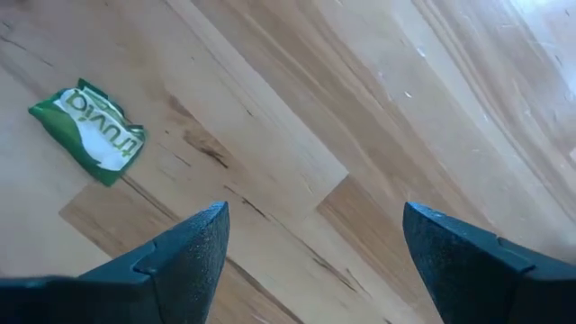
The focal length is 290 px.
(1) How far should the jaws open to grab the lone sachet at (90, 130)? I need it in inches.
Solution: Around 1.3in
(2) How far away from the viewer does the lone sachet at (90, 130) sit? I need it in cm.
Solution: Around 15.1cm
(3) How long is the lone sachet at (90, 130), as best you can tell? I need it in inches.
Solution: Around 2.0in
